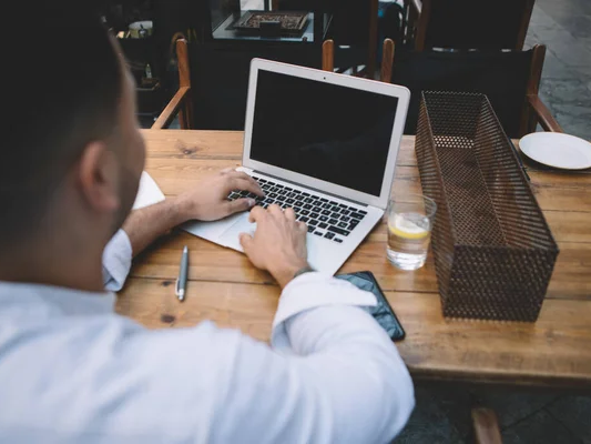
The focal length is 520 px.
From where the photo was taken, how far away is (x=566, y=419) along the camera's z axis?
1.67 metres

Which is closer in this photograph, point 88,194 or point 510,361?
point 88,194

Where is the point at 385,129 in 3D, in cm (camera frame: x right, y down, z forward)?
(19, -20, 111)

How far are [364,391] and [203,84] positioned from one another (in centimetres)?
168

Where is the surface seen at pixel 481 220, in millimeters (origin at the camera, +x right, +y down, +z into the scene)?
(394, -4, 1111)

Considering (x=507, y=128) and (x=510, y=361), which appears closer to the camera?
(x=510, y=361)

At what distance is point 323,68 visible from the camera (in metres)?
1.92

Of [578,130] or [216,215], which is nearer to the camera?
[216,215]

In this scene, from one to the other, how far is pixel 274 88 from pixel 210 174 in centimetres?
27

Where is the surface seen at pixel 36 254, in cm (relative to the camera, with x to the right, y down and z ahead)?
(-26, 3, 53)

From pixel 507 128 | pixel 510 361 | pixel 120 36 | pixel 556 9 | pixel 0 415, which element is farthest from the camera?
pixel 556 9

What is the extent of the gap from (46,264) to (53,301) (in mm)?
48

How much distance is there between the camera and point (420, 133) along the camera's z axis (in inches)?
52.8

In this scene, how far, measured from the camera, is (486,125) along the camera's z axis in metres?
1.29

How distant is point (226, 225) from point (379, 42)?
2.83 metres

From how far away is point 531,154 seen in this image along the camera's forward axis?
1.36m

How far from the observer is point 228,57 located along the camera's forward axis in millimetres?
1991

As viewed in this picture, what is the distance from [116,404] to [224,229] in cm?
66

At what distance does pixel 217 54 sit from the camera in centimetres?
199

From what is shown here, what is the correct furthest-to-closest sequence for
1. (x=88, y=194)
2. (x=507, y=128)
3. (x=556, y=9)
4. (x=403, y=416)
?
1. (x=556, y=9)
2. (x=507, y=128)
3. (x=403, y=416)
4. (x=88, y=194)

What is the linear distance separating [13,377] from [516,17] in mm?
3012

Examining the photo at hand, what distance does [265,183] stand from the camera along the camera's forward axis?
1.27 m

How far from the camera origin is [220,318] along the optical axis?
89 centimetres
